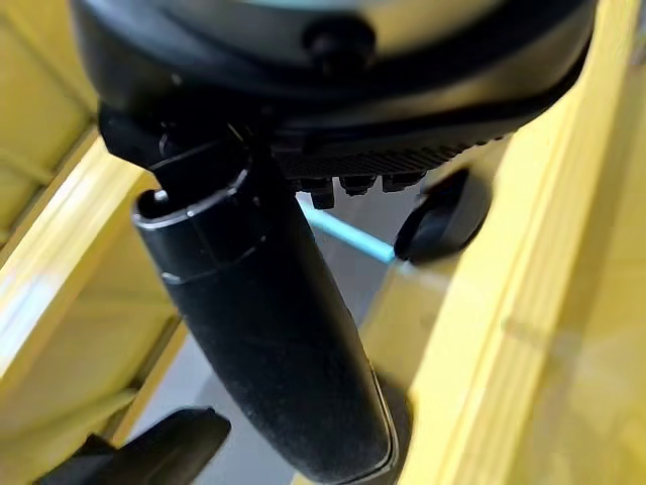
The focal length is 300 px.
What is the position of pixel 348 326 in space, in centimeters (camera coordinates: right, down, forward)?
(0.6, 1.7, 7.0)

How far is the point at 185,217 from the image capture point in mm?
50

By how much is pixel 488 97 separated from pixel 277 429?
3.21 inches

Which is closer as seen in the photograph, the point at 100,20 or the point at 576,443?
the point at 100,20

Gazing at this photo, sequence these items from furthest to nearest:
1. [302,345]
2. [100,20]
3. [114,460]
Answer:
[114,460]
[302,345]
[100,20]

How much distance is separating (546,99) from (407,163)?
2.7 centimetres

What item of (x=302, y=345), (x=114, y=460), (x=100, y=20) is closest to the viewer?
(x=100, y=20)

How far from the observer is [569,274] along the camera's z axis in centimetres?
26.2

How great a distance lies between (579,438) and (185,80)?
0.327m

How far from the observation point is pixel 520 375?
9.48 inches

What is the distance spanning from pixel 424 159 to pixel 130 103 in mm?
57

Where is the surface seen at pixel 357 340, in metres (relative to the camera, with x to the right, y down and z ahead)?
(0.009, 0.022, 0.075)

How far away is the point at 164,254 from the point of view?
5.4 centimetres

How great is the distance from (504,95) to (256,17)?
4.1 cm

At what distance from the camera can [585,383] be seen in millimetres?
237

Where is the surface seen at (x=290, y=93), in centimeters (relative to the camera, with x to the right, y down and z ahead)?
(-0.5, -2.5, 4.7)

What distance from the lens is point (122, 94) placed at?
0.049 m

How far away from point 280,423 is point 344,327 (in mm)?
28

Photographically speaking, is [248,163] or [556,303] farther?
[556,303]

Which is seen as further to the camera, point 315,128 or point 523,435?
point 523,435

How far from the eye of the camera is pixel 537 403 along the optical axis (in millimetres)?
234

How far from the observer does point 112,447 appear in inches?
8.13

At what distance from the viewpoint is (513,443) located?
0.227m
